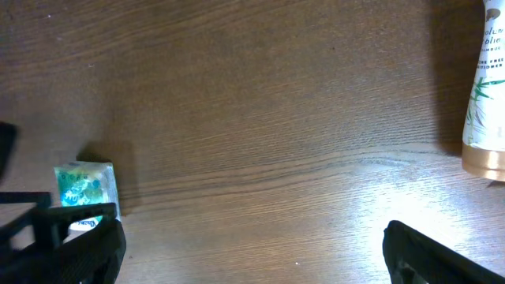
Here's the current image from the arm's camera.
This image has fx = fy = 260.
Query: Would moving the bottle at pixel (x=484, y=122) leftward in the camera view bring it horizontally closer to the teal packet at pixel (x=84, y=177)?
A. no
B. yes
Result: B. yes
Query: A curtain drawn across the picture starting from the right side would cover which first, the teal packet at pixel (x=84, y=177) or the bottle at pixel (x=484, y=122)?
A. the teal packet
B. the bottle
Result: B. the bottle
